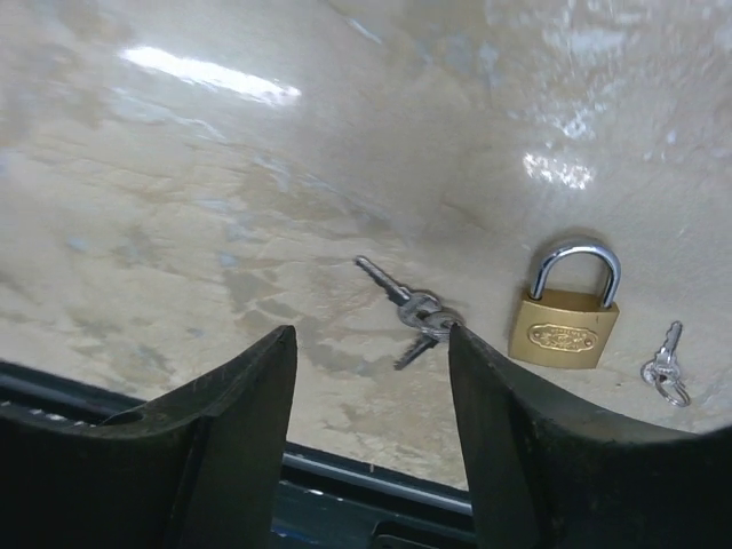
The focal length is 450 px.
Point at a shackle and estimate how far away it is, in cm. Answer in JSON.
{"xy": [596, 248], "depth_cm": 16.1}
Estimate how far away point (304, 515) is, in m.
0.309
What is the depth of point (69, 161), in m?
0.186
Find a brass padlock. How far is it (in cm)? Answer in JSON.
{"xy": [563, 328], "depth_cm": 17.7}
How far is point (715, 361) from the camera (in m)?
0.187
